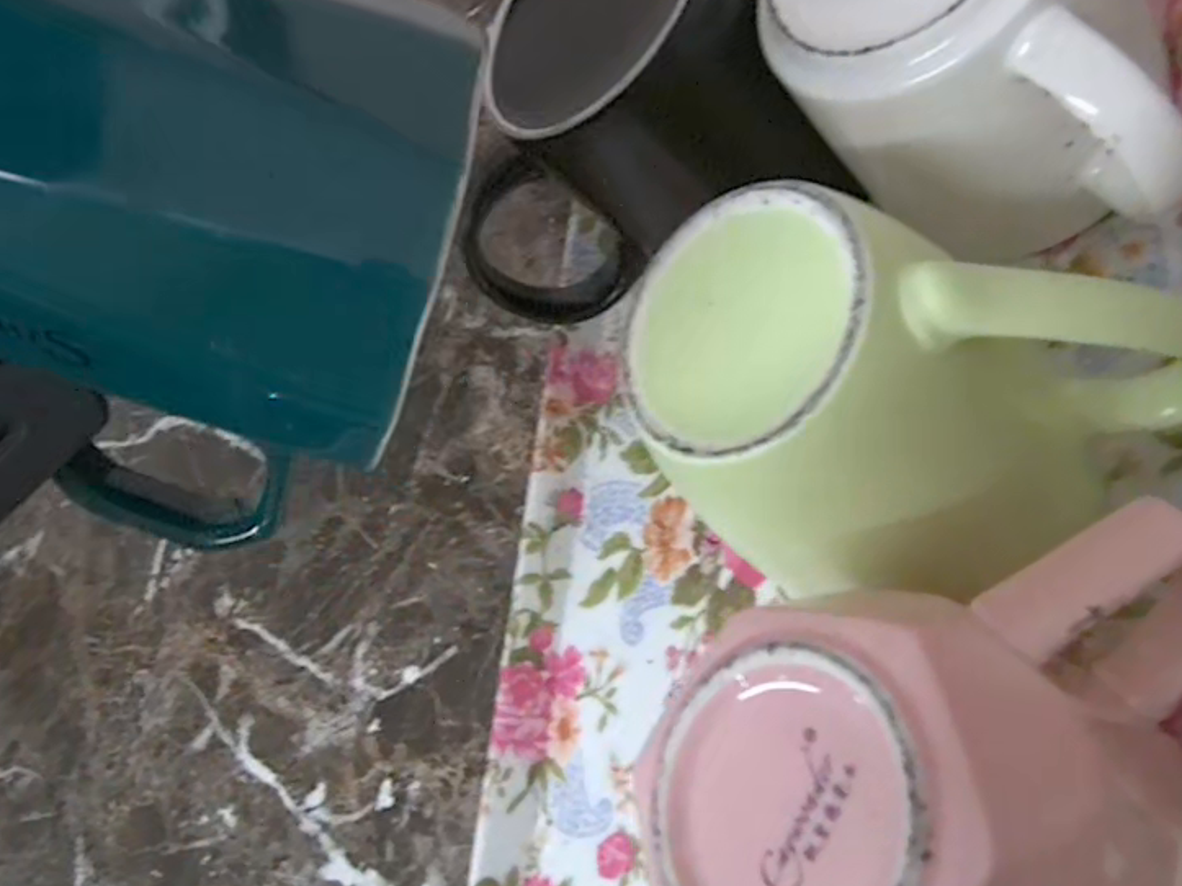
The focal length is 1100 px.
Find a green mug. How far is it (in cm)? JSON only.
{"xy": [868, 417], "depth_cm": 20.2}
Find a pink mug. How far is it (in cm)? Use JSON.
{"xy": [934, 832], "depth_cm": 15.1}
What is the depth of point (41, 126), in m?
0.162
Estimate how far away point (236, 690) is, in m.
0.465
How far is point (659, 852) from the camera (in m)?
0.174
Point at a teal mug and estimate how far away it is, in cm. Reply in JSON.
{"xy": [105, 138], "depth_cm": 16.4}
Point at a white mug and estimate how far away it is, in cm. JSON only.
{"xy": [955, 15], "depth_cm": 23.8}
